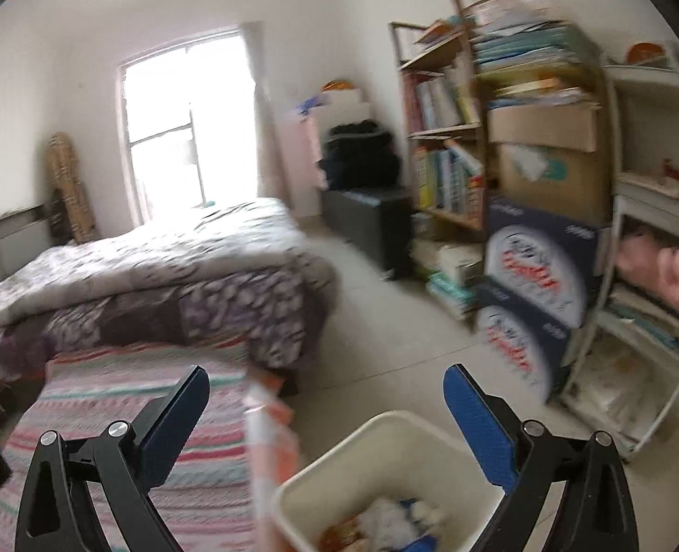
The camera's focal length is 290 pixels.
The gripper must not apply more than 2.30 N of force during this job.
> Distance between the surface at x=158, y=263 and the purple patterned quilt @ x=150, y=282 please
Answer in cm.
5.7 centimetres
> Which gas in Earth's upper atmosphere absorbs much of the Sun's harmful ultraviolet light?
Ozone absorbs much of the Sun's harmful ultraviolet light.
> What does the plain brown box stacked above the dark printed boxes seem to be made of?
It seems to be made of cardboard.
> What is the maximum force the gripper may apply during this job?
The gripper may apply at most 2.30 N of force.
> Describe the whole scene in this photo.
This is a bright bedroom with a patterned bed near a window and a striped cloth in front of it. Shelves full of books and papers stand on the right beside stacked boxes. A pale open bin with some items inside sits on the floor between the two gripper fingers.
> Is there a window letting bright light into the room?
Yes, there is.
